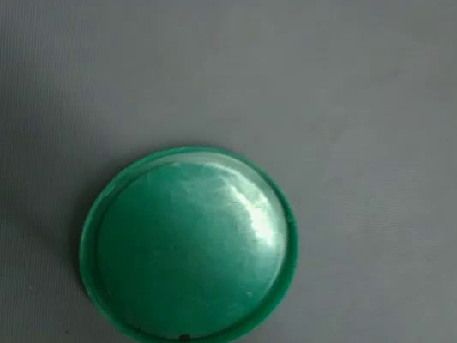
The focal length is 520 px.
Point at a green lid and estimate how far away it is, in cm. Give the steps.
Position in the image: (189, 239)
Endpoints: (113, 324), (264, 173)
Apparent span = √((264 − 113)² + (324 − 173)²) = 214 px
Actual span ≈ 8.9 cm
Depth = focal length × actual span / apparent span = 520 × 8.9 / 214 = 21.6 cm
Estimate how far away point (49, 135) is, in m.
0.202
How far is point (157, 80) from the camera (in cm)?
20.7
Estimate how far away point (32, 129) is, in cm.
20.0
